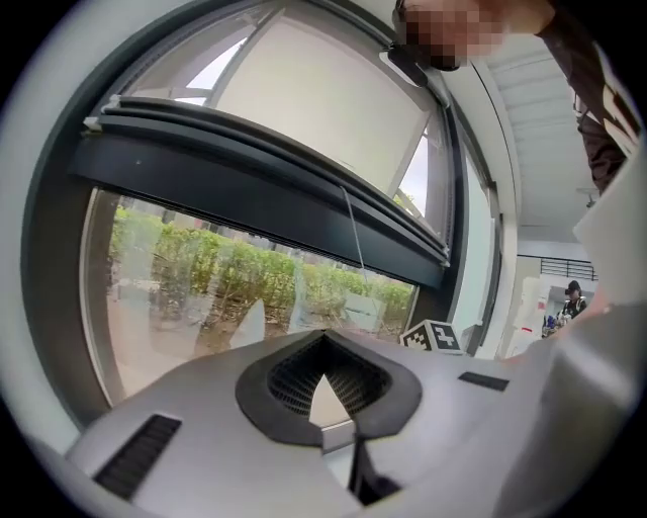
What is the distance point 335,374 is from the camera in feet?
0.291

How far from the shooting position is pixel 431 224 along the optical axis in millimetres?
433

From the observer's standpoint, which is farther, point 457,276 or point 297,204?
point 457,276

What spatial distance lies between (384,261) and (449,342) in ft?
0.598

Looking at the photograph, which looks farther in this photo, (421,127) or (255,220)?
(421,127)

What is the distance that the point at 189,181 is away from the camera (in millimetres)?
123

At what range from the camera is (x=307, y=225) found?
0.190 m

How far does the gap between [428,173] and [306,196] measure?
569 mm

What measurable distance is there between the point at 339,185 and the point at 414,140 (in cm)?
67.7

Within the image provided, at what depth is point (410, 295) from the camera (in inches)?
17.76

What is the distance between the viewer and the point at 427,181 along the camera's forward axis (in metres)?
0.479

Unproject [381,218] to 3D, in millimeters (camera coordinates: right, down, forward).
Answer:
(89, -60, 223)

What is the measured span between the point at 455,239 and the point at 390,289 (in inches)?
9.71

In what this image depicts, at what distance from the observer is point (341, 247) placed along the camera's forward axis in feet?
0.712

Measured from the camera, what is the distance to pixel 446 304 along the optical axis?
35.9 cm

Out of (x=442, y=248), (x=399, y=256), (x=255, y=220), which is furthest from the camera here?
(x=442, y=248)

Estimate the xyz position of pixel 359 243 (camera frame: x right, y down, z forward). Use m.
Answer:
(0.055, -0.021, 0.230)
